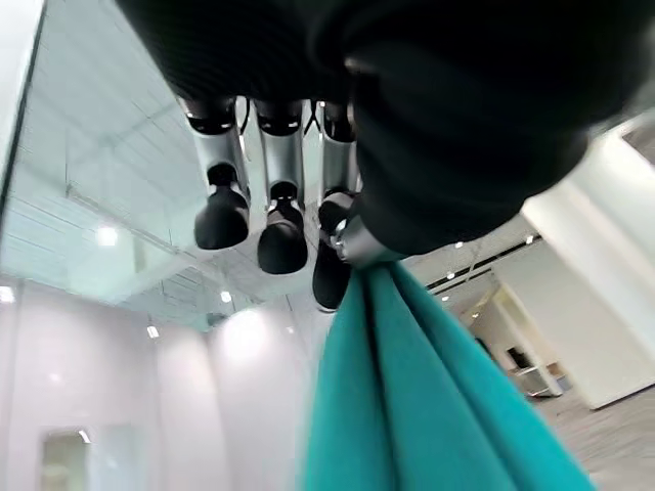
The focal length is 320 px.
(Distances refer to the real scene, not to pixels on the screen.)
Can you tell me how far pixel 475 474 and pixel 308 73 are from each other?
0.093 m

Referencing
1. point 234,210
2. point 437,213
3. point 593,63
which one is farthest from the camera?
point 234,210

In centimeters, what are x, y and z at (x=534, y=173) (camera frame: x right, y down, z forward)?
(4.0, -1.8, 6.4)

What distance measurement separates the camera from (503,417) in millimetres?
70

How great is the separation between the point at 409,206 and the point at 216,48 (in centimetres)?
5.7

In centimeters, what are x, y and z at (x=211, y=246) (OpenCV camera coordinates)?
(-5.3, -0.8, 13.9)

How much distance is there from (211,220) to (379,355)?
0.092m

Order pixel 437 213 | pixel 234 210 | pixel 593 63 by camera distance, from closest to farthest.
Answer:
pixel 593 63
pixel 437 213
pixel 234 210

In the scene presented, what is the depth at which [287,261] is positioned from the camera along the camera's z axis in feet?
0.476

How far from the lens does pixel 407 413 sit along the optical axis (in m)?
0.072

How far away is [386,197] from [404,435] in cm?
5.4

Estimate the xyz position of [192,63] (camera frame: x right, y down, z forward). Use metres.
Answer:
(-0.034, -0.048, 0.078)

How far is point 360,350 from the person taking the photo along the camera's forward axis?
85mm

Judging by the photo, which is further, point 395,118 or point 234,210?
point 234,210

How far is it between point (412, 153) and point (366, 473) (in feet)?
0.222

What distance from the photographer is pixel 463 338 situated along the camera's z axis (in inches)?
3.35

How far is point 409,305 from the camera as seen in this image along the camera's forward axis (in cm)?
9.5

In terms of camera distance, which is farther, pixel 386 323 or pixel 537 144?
pixel 386 323

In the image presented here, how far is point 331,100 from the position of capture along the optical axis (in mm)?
84

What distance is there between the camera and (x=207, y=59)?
7.6cm

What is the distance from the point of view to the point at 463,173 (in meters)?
0.065

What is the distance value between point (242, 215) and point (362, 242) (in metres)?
0.066

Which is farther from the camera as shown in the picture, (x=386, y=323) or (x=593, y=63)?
(x=386, y=323)
